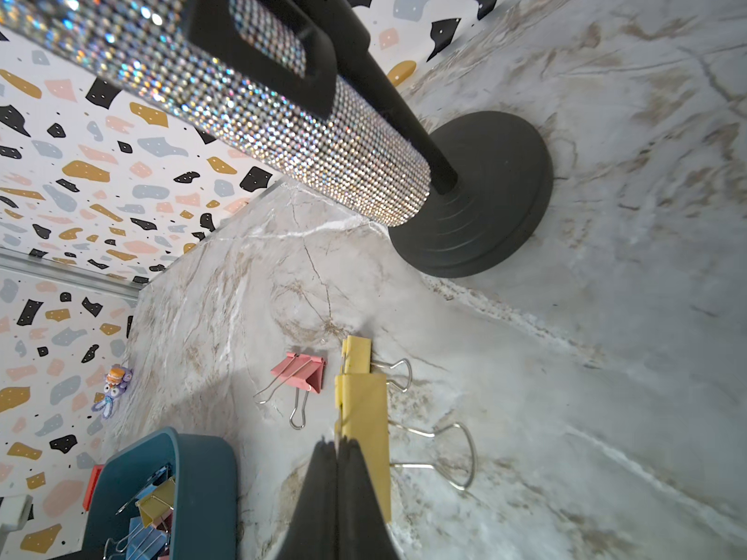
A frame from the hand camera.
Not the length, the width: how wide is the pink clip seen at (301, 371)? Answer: Roughly 3.0 cm.
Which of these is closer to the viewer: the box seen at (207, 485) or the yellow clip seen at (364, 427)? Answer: The yellow clip.
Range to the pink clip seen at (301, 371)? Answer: Roughly 27.2 cm.
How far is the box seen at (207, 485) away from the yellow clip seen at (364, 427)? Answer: Roughly 23.7 cm.
